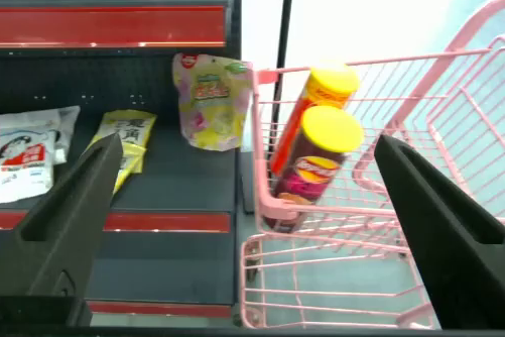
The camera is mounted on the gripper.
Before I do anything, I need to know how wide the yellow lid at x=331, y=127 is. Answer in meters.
0.067 m
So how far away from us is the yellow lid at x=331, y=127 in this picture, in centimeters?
37.2 cm
